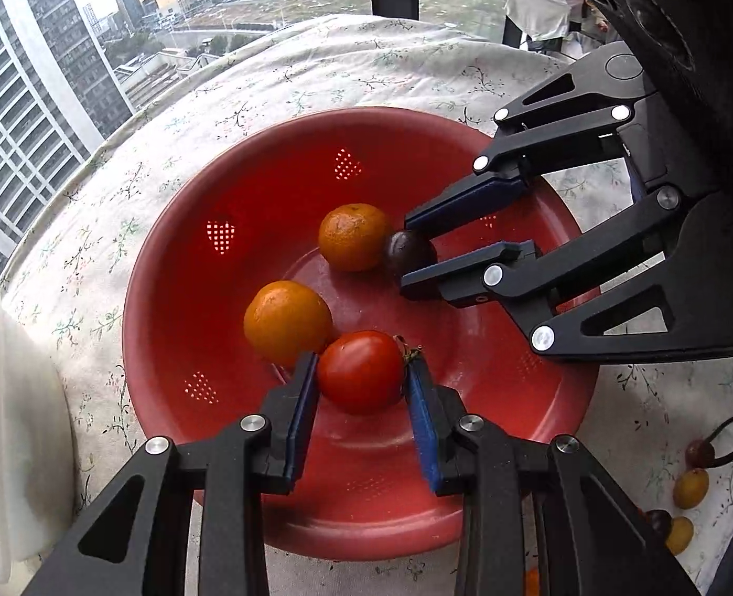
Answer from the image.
Seen from the camera, the dark plum near [408, 253] lies at a depth of 6.2 inches.
Of the spot at pixel [494, 321] and the red colander bowl near [422, 516], the more remote from the camera is the spot at pixel [494, 321].
The distance from the camera to the red tomato near [361, 371] is 4.3 inches.
The estimated depth of the spot at pixel [620, 231] from the camera is 3.3 inches.
Between the spot at pixel [402, 66] and the spot at pixel [577, 375], the one that comes first in depth is the spot at pixel [577, 375].
From the viewpoint of this photo, the spot at pixel [222, 535] is 1.7 inches away.
